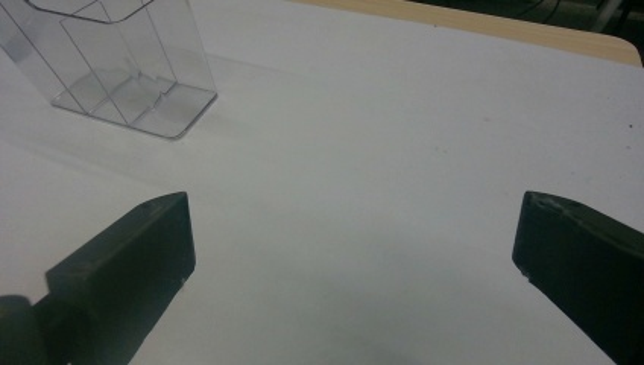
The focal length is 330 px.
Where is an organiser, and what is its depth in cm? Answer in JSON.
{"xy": [120, 69], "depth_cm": 19.2}
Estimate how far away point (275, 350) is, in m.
0.154
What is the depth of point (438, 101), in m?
0.260
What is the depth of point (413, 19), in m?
0.368
